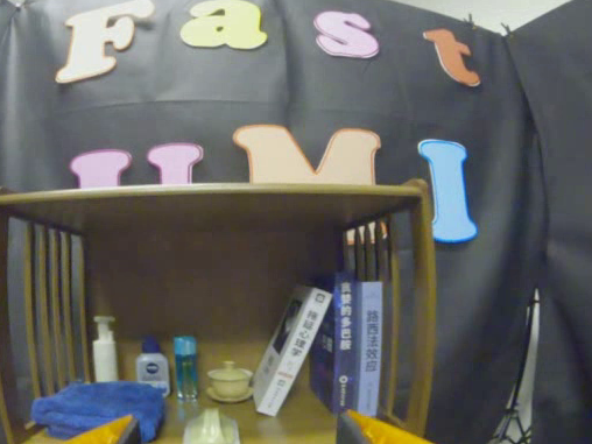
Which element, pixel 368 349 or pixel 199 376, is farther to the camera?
pixel 199 376

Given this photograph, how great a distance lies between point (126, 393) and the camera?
480 millimetres

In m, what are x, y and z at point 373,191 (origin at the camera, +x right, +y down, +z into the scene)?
(0.098, -0.045, 0.473)

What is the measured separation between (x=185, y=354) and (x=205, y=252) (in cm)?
24.0

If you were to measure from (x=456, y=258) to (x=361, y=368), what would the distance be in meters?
0.516

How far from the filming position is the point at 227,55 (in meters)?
0.974

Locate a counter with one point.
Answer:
(288, 437)

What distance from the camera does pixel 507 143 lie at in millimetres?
1079

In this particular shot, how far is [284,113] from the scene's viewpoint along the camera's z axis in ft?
3.112

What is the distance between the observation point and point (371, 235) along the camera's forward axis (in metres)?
0.654

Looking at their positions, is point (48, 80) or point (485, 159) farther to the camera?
point (485, 159)

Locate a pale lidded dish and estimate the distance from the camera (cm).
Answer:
[210, 437], 37.8 cm

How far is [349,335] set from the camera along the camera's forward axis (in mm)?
573

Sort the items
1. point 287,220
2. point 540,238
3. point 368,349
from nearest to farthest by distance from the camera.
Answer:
point 368,349 → point 287,220 → point 540,238

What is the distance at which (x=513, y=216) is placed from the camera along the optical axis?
3.244 ft

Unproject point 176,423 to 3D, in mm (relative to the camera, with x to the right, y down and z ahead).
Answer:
(-178, 354, 489)

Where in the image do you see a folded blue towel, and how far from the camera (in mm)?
(99, 408), 398 mm

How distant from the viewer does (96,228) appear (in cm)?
63.1

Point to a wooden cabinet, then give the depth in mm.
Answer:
(208, 353), 701 mm

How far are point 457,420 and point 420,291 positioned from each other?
75.8 cm

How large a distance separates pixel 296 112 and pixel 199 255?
49.7cm
